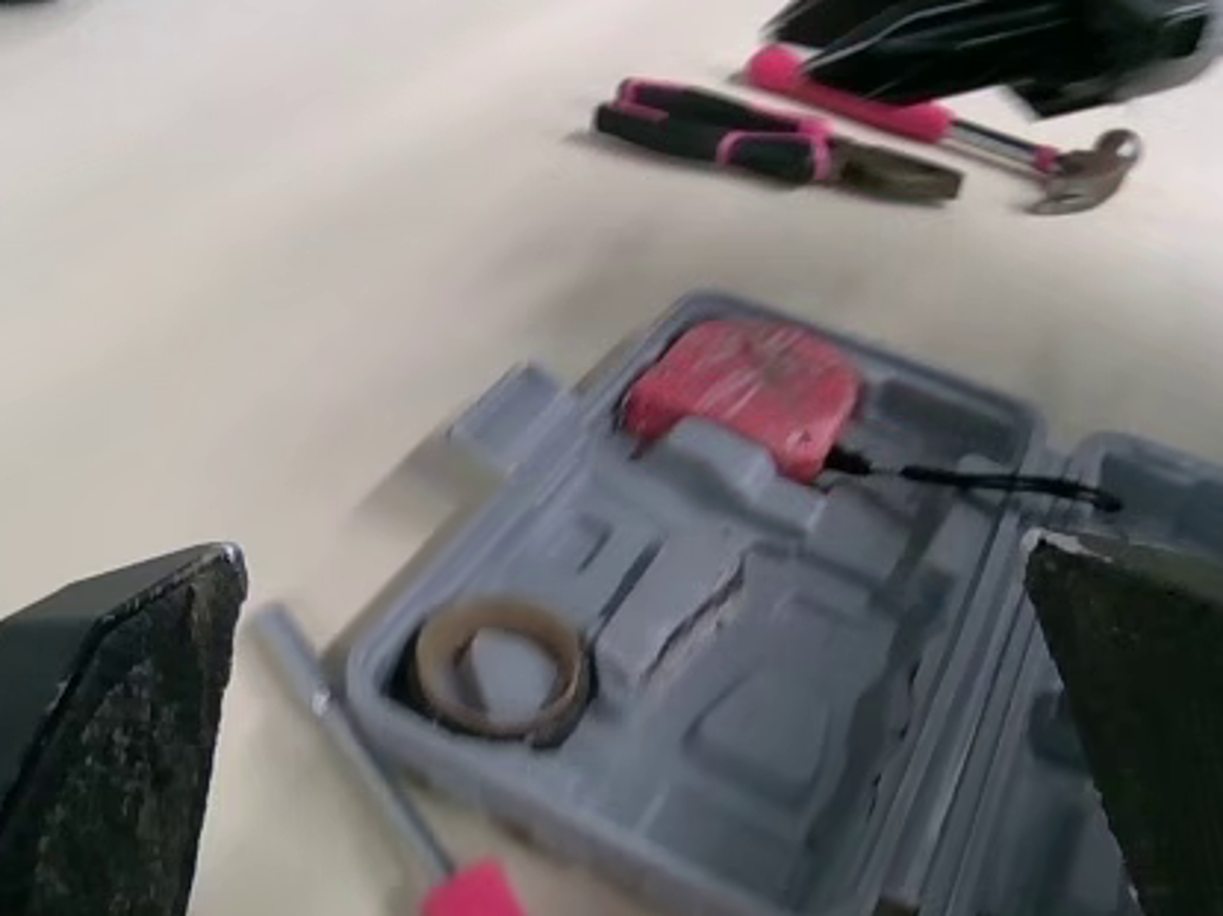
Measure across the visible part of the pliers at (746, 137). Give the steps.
Real size ≈ 14.5 cm
Edge pixels: (607, 103), (959, 189)
Apparent size = √((959 - 607)² + (189 - 103)²) = 362 px
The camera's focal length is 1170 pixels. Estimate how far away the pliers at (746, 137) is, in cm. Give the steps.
Depth = focal length · real size / apparent size = 1170 · 14.5 / 362 = 46.9 cm
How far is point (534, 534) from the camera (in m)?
0.28
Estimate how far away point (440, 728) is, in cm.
23.9
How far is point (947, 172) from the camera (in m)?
0.46
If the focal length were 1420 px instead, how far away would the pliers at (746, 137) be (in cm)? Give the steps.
Depth = focal length · real size / apparent size = 1420 · 14.5 / 362 = 56.9 cm
